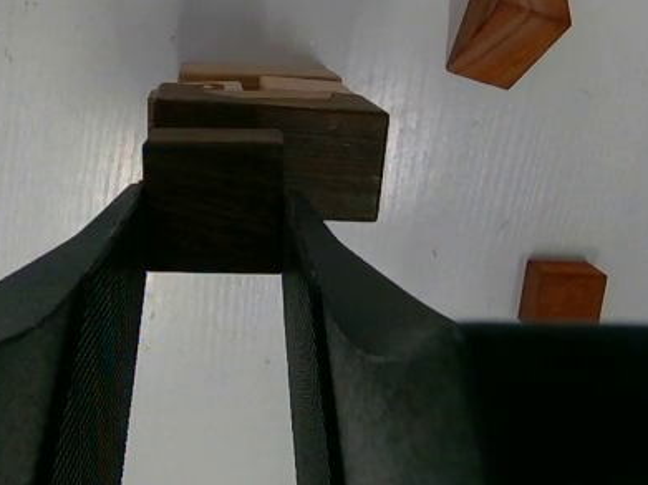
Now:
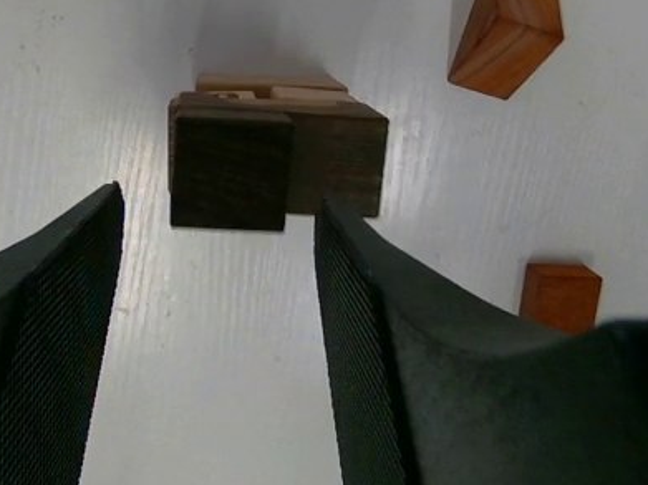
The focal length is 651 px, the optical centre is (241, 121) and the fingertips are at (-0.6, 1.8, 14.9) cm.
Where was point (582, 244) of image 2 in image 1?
[585, 239]
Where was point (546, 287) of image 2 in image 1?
[548, 285]
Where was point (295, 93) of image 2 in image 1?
[286, 84]
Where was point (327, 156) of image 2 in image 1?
[321, 154]
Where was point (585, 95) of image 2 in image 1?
[590, 84]
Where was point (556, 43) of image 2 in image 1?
[561, 29]
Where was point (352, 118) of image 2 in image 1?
[347, 112]
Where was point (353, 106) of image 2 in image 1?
[348, 99]
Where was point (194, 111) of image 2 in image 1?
[175, 105]
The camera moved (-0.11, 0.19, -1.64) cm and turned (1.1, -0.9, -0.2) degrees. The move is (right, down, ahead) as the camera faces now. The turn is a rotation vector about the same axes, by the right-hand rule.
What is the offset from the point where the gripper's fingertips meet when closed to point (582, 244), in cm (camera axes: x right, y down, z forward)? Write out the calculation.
Same point in image 1: (585, 239)
Lens distortion: small
With the camera's turn undone = (585, 239) rotated by (-1.1, 0.9, 0.2) degrees = (599, 254)
Parallax in x = 599 − 582 = 17 px
Pixels from centre = 599 − 241 = 358 px
Depth = (focal length × move right − pixels from centre × move ahead) ÷ parallax = (651 × (-0.11) − 358 × (-1.64)) ÷ 17 = (-71.61 − (-587.12)) ÷ 17 = 515.51 ÷ 17 = 30.3 cm
Right of the camera ≈ 16.1 cm
Down from the camera ≈ 5.8 cm
From the fingertips = (right, down, depth) − fingertips = (16.1, 5.8, 30.3) − (-0.6, 1.8, 14.9) = (16.7, 4.0, 15.4) cm
Between the fingers? no
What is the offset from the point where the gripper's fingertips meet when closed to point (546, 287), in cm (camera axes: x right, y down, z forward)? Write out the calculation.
Same point in image 1: (548, 285)
Lens distortion: small
With the camera's turn undone = (548, 285) rotated by (-1.1, 0.9, 0.2) degrees = (562, 301)
Parallax in x = 562 − 546 = 16 px
Pixels from centre = 562 − 241 = 321 px
Depth = (focal length × move right − pixels from centre × move ahead) ÷ parallax = (651 × (-0.11) − 321 × (-1.64)) ÷ 16 = (-71.61 − (-526.44)) ÷ 16 = 454.83 ÷ 16 = 28.4 cm
Right of the camera = (x − centre x) × depth ÷ focal length = (546 − 241) × 28.4 ÷ 651 = 13.3 cm
Down from the camera = (y − centre y) × depth ÷ focal length = (287 − 121) × 28.4 ÷ 651 = 7.2 cm
From the fingertips = (right, down, depth) − fingertips = (13.3, 7.2, 28.4) − (-0.6, 1.8, 14.9) = (13.9, 5.4, 13.5) cm
Between the fingers? no
